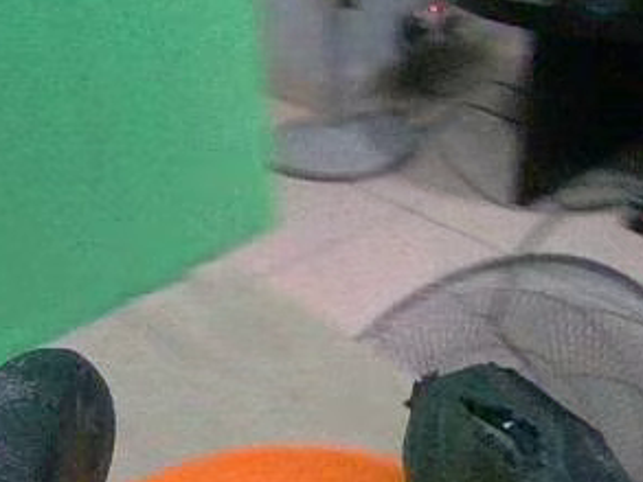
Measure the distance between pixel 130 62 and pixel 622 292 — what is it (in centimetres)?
54.7

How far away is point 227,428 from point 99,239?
0.355 feet

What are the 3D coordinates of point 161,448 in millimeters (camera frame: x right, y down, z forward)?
(-58, 75, 316)

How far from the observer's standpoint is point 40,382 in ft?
0.27

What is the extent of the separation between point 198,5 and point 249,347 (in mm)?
139

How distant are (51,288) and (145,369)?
0.06m

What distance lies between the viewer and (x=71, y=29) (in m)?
0.33

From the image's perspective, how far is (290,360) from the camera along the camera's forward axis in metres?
0.36

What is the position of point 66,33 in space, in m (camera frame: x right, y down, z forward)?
(-0.095, -0.077, 0.333)

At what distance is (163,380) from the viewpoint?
1.155 ft

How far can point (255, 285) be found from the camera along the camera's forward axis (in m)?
0.41

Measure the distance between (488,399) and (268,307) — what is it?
308 mm

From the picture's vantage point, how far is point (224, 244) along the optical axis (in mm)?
429

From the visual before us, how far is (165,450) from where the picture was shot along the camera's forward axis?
1.032 ft

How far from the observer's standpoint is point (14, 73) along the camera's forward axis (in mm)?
325

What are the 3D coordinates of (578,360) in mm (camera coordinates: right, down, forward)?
(218, 105, 806)

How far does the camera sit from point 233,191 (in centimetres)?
41.9

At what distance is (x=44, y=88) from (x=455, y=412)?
284 millimetres
